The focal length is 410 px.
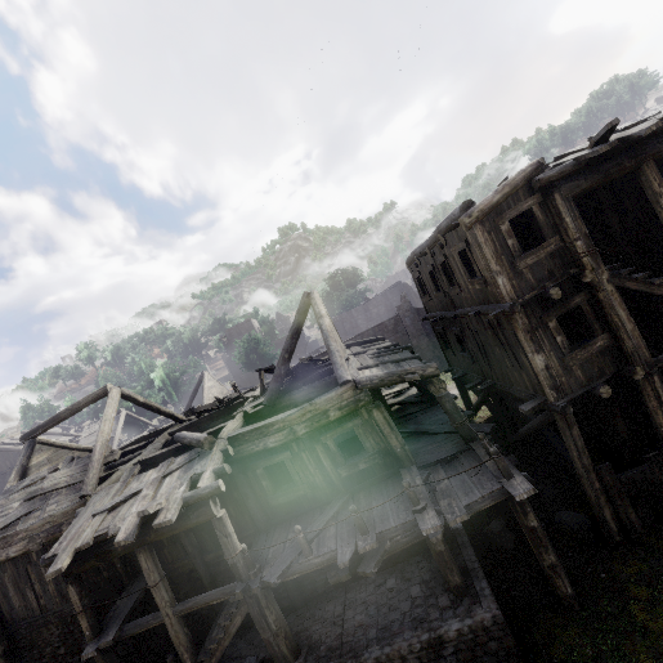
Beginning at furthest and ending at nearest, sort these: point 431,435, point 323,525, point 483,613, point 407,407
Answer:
point 407,407 → point 431,435 → point 323,525 → point 483,613

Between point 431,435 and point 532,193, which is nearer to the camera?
point 532,193

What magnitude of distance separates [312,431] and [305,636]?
5548mm

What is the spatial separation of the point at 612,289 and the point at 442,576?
8.76 metres

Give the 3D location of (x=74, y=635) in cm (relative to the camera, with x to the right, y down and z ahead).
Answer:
(-848, 1002, 1284)

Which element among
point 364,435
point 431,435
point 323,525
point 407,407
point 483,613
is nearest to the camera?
point 483,613

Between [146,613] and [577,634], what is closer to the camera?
[577,634]

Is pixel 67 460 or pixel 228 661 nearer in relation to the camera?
pixel 228 661

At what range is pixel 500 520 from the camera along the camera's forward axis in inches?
515

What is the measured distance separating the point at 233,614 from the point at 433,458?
689 centimetres

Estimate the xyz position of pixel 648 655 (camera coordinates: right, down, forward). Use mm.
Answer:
(6481, 6689, 8671)

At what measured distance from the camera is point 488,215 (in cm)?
1129

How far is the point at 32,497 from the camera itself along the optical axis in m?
13.7

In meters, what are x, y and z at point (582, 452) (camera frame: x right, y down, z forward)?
(6.48, 3.17, 10.99)

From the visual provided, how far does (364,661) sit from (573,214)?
39.4 ft

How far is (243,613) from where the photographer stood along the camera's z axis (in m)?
10.3

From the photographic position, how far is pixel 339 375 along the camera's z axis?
12.5 m

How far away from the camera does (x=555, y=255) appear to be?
11282mm

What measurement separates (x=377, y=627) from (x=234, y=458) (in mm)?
5891

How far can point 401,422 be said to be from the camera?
648 inches

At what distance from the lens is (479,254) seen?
37.4ft

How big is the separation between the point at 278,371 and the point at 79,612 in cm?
896

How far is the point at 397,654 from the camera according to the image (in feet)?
30.6
